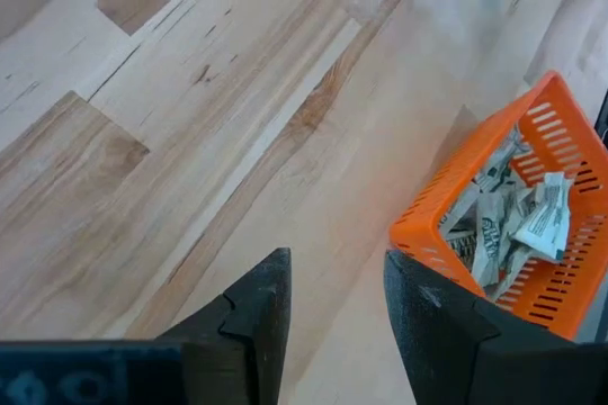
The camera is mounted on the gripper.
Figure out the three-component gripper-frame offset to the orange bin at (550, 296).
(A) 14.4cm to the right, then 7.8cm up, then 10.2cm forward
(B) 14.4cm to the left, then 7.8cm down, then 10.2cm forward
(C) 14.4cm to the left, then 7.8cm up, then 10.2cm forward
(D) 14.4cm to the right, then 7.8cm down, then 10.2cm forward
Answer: D
